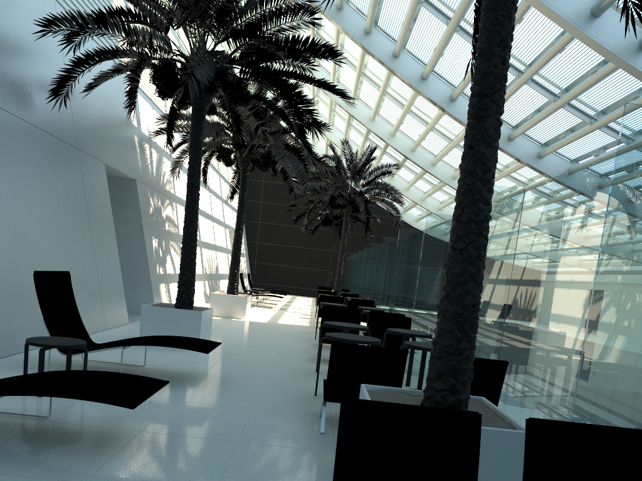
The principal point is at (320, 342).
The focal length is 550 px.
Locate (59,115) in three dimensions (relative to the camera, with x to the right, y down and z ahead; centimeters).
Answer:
(-439, -381, 917)

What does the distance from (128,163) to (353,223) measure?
2223cm

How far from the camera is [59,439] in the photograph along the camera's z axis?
4.18 meters

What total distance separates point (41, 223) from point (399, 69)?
10.6 meters

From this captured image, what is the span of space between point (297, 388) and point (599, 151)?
11.3 metres

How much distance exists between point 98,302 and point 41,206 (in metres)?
2.18

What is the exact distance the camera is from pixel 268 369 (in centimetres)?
805

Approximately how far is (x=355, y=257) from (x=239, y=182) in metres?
10.1

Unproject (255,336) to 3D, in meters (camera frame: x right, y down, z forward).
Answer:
(-1.40, -0.12, 11.72)

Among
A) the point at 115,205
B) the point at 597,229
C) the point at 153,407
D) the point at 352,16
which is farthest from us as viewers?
the point at 352,16

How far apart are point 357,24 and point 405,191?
12.9 metres

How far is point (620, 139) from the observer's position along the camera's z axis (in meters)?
3.18

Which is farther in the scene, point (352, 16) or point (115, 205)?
point (352, 16)

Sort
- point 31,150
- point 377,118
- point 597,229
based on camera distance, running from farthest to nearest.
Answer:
point 377,118 → point 31,150 → point 597,229

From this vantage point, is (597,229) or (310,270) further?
(310,270)

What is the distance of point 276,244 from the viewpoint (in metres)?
33.7

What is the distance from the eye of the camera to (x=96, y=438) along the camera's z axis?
4293 mm

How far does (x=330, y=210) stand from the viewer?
102 ft

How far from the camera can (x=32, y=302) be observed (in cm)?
767

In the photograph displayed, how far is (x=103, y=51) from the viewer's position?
8.71 m

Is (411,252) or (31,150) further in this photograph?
(411,252)

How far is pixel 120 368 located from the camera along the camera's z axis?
22.9ft

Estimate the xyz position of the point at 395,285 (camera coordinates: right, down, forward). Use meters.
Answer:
(1.60, -1.21, 11.76)
